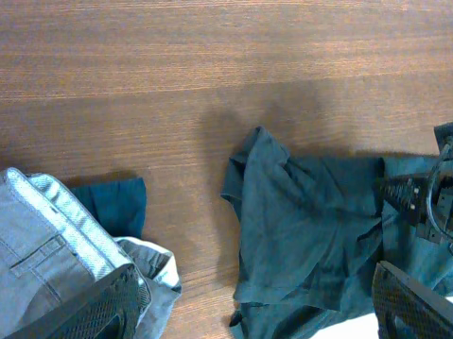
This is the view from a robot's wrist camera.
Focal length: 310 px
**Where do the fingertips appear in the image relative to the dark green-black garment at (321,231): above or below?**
Below

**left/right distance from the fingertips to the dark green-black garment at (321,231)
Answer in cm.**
Right: 8.6 centimeters

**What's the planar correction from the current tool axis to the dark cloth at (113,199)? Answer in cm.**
Left: 17.1 centimeters; down: 11.8 centimeters

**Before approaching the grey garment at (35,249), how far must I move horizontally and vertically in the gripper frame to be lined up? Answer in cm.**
Left: 20.6 centimeters; down: 11.7 centimeters

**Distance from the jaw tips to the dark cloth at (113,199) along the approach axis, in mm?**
~238 millimeters

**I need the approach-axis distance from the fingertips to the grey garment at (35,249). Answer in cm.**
~14.9 centimeters

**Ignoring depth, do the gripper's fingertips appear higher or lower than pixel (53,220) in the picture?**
Lower

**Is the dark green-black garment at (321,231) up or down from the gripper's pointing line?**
Down

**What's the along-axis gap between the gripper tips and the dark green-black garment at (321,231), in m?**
~0.272 meters

